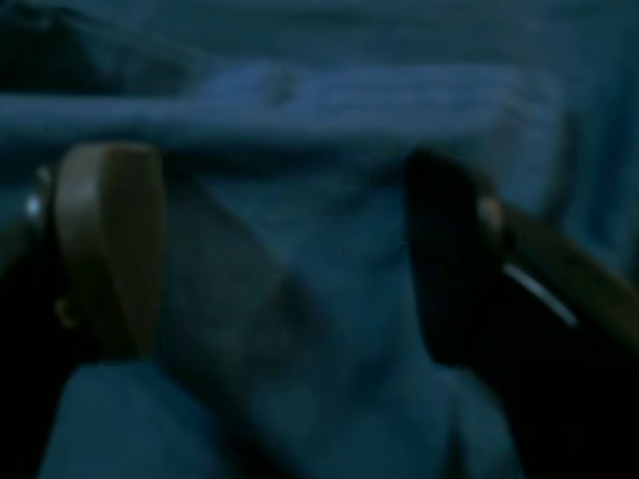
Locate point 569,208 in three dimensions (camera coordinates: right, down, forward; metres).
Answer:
(0.058, -0.007, 0.124)

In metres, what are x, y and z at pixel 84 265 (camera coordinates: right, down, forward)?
(-0.034, 0.004, 0.071)

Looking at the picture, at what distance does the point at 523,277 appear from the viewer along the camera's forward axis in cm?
7.3

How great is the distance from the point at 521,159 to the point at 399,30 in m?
0.04

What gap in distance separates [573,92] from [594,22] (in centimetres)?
2.2

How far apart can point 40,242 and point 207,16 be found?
80 mm

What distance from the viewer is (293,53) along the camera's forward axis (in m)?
0.12

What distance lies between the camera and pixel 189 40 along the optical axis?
12.3cm

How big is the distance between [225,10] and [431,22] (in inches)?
2.07

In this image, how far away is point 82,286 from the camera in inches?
2.84

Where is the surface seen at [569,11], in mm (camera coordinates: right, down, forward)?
(65, -60, 137)

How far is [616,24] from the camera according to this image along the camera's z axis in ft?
0.45

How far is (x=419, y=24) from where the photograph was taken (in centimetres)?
13.0

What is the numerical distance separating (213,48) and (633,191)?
4.12 inches

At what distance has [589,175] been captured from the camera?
4.98 inches

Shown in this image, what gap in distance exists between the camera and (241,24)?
4.91 inches

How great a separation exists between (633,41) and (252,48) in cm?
9.8

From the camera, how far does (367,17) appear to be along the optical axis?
0.13 m
